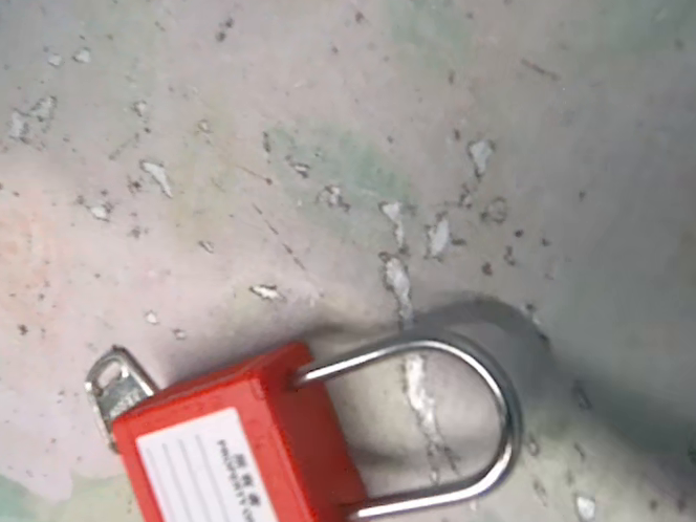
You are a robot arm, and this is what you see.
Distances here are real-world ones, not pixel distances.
The spot at (22, 376) and the spot at (640, 29) sit about 0.176 m from each other.
For the spot at (640, 29) versus the spot at (262, 207), closer to the camera is the spot at (640, 29).
As far as I can tell, the spot at (666, 63) is 0.115 m from the camera.
The estimated distance from the spot at (223, 100) to the spot at (310, 257) is 0.037 m.
The real-world distance between the spot at (262, 207) and the spot at (272, 396) is approximately 0.038 m.
Between the spot at (22, 376) and the spot at (223, 100), the one lying at greater depth is the spot at (22, 376).
